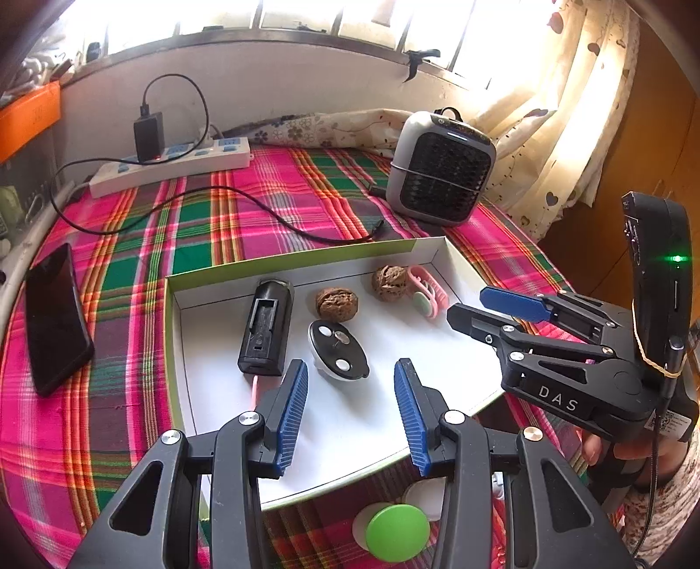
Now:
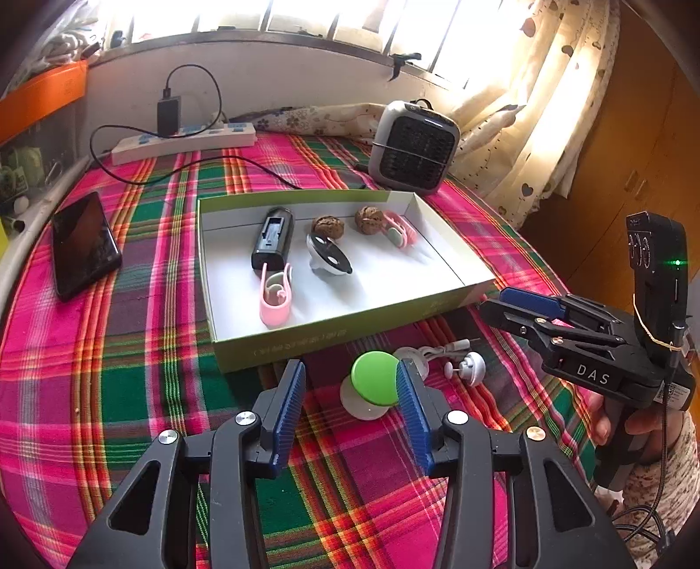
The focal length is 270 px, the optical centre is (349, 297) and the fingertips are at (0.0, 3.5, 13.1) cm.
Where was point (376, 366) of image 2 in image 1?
[395, 525]
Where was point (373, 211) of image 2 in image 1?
[395, 274]
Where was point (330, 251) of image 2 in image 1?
[339, 350]
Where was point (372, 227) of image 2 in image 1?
[394, 296]
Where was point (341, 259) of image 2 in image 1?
[353, 358]
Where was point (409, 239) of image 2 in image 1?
[439, 305]
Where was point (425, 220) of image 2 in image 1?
[457, 274]
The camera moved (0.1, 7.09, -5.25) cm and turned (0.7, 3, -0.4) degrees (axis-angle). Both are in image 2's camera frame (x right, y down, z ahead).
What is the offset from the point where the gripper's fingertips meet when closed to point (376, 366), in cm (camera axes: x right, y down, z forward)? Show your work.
Match in image 1: (395, 525)
Lens distortion: too large to triangulate
Depth by eye: about 14.6 cm
Right of the camera = (x - centre x) * depth / focal length = (376 - 349) * 14.6 / 270 = 1.5 cm
Down from the camera = (y - centre y) * depth / focal length = (366 - 297) * 14.6 / 270 = 3.7 cm
From the fingertips = (right, down, depth) - fingertips = (1.5, 3.7, 14.6) - (0.0, 3.5, 13.1) = (1.5, 0.2, 1.5) cm
Between the fingers? maybe
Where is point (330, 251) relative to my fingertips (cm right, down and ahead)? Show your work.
Match in image 1: (339, 350)
Lens distortion: small
With the camera's turn undone = (339, 350) rotated by (-0.7, -3, 0.4) degrees = (324, 353)
Disparity in y = 353 - 251 = 102 px
Pixels from centre = 353 - 297 = 56 px
Depth = (focal length * move down - pixels from centre * move ahead) / disparity = (270 * 7.09 - 56 * (-5.25)) / 102 = (1914.3 - (-294)) / 102 = 2208.3 / 102 = 21.7 cm
Right of the camera = (x - centre x) * depth / focal length = (330 - 349) * 21.7 / 270 = -1.5 cm
Down from the camera = (y - centre y) * depth / focal length = (251 - 297) * 21.7 / 270 = -3.7 cm
From the fingertips = (right, down, depth) - fingertips = (-1.5, -3.7, 21.7) - (0.0, 3.5, 13.1) = (-1.5, -7.2, 8.6) cm
Between the fingers? no
